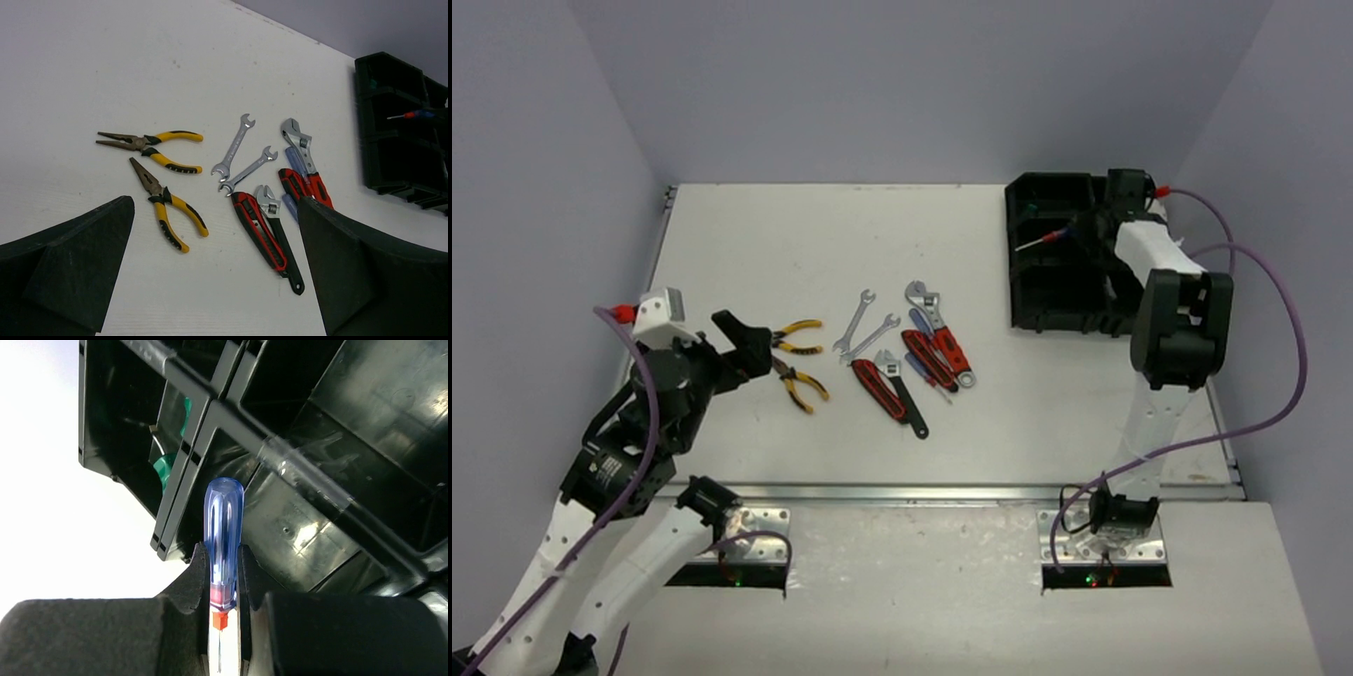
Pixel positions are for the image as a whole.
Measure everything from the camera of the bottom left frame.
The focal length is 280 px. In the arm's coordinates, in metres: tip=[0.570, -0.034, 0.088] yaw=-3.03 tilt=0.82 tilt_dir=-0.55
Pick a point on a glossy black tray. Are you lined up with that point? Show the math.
Glossy black tray: pixel (336, 515)
Where the gripper would land if it went straight down: (224, 552)
Error right in the image ~ 0.052 m
Error up in the image ~ 0.031 m
Image right, in the arm's axes = (cos(yaw), sin(yaw)) = (cos(-3.03), sin(-3.03)) = (-0.994, -0.111)
Image up, in the arm's axes = (-sin(yaw), cos(yaw)) = (0.111, -0.994)
Move = error right * image right + error up * image up = 0.052 * (-0.994, -0.111) + 0.031 * (0.111, -0.994) = (-0.048, -0.037) m
Target = tip + move = (0.570, -0.034) + (-0.048, -0.037) = (0.522, -0.071) m
Length of the move = sqrt((-0.048)**2 + (-0.037)**2) = 0.061 m
Lined up (within 0.02 m)? 0.061 >= 0.02, so no
